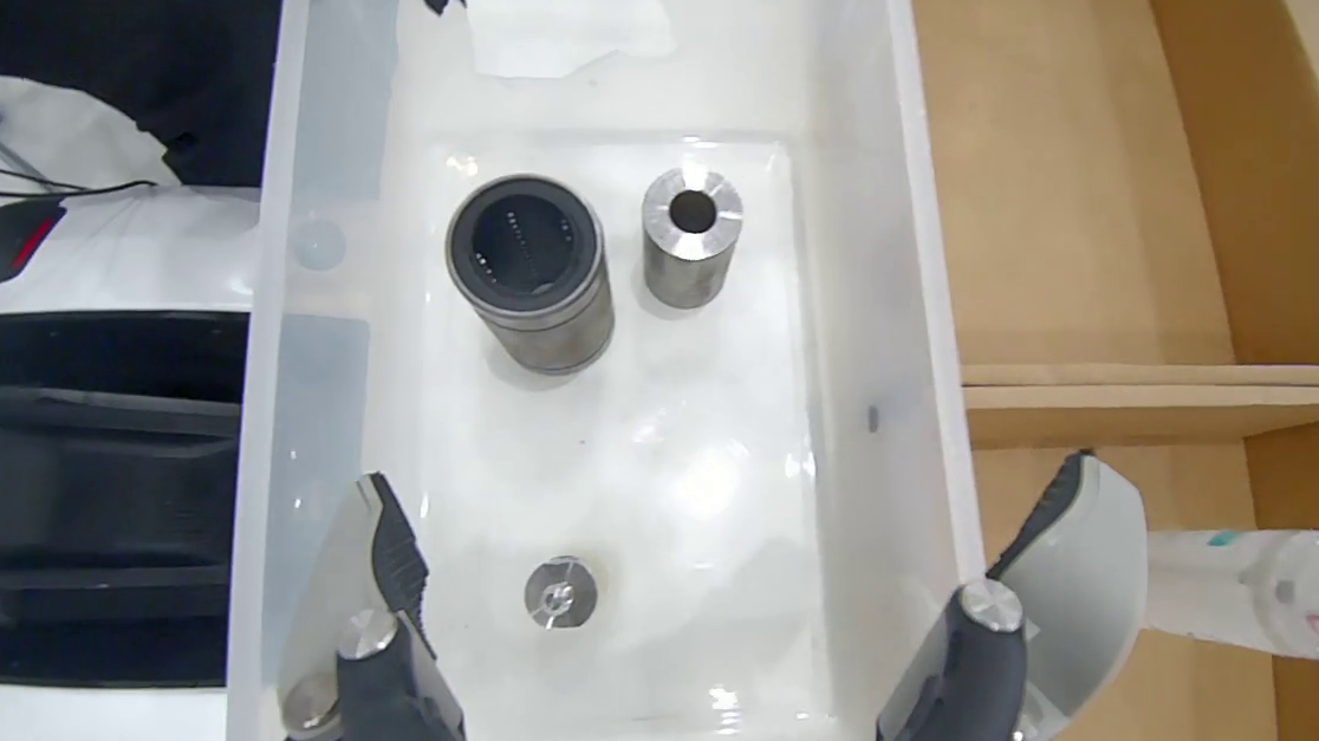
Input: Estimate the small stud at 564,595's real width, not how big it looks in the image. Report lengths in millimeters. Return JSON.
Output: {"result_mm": 25}
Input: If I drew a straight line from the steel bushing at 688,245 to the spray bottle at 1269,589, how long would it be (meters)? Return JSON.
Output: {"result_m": 0.22}
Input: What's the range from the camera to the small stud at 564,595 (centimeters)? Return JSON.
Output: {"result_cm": 20}
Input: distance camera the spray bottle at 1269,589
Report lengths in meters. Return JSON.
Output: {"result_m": 0.16}
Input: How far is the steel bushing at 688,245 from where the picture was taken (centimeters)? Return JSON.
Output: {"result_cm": 21}
